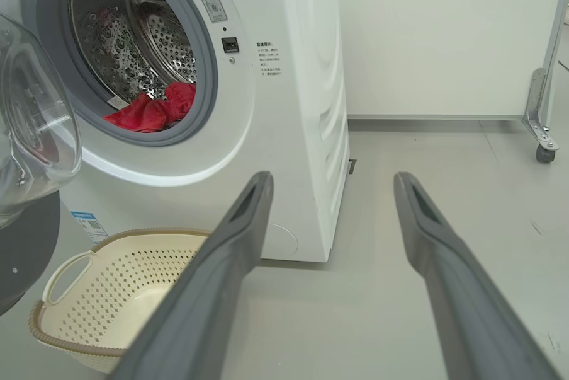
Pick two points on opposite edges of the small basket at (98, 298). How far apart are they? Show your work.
Physical size ≈ 23.5 cm
Edges: (62, 350), (149, 229)
Apparent size = sqrt((149 - 62)^2 + (350 - 229)^2) = 149 px
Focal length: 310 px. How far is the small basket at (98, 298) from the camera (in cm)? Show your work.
Depth = focal length * physical size / apparent size = 310 * 23.5 / 149 = 48.9 cm
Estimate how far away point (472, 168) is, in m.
0.87
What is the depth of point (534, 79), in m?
0.89
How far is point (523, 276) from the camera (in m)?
0.56
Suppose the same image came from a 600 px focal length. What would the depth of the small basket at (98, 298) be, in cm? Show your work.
Depth = focal length * physical size / apparent size = 600 * 23.5 / 149 = 94.6 cm
